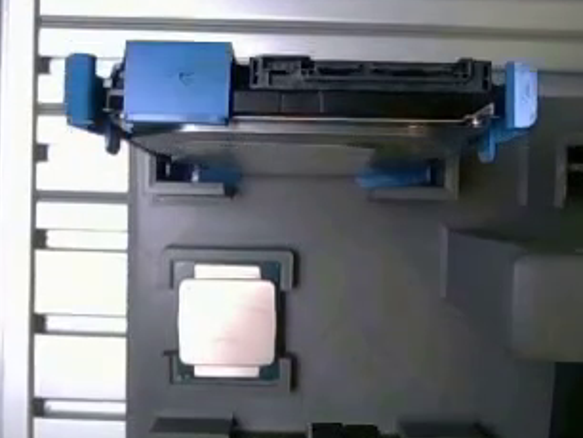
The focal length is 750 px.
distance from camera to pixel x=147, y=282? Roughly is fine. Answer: Looks like 34 cm.
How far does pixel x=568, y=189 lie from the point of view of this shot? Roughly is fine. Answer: Somewhere near 30 cm.
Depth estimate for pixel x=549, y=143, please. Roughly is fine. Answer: It's 31 cm away.
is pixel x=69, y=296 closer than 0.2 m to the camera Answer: No
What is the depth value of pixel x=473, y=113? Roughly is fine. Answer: Approximately 19 cm.
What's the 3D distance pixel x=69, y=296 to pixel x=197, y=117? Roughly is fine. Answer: Best guess: 19 cm.
